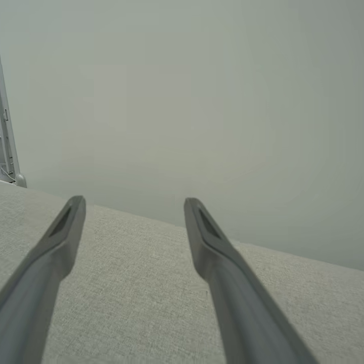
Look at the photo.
Query: Who's farther from the camera here, pixel x=128, y=208 or pixel x=253, y=131?
Result: Pixel x=128, y=208.
Query: Judging from the image, how far is the pale wall at x=207, y=101 from pixel x=253, y=131? I need it in m.
Result: 0.097 meters.
Query: Which of the two, pixel x=341, y=142 or pixel x=165, y=113, is further from the camera?
Result: Pixel x=165, y=113.
